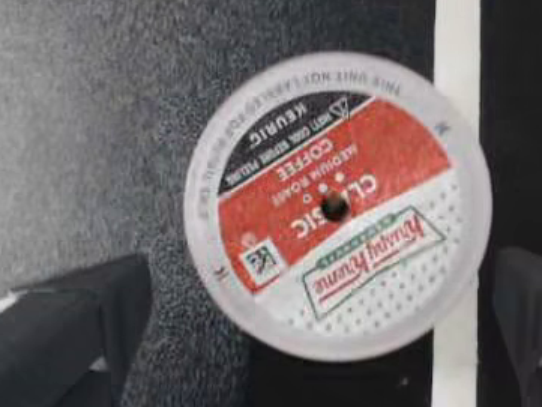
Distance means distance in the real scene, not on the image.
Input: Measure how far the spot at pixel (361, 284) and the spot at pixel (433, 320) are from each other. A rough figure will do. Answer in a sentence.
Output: The straight-line distance between the spot at pixel (361, 284) and the spot at pixel (433, 320) is 13 mm.
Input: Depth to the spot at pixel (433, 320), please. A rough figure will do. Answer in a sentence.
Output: The spot at pixel (433, 320) sits 155 mm from the camera.
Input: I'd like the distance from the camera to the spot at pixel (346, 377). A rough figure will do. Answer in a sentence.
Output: The estimated depth of the spot at pixel (346, 377) from the camera is 182 mm.
